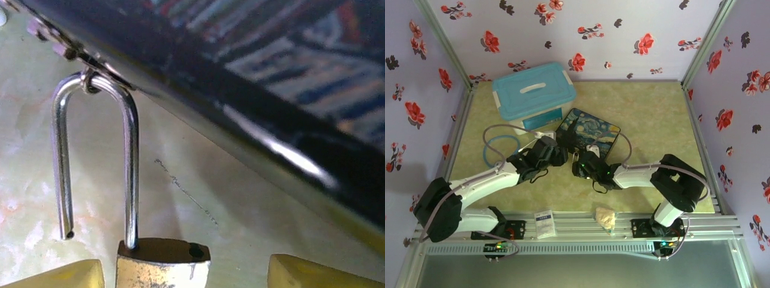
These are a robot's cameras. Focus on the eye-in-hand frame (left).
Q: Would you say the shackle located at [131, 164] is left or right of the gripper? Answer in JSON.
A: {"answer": "left"}
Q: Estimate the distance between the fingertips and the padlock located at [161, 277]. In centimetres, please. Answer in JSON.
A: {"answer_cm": 0.8}
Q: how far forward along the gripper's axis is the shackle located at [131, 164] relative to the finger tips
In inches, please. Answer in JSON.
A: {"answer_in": 0.3}
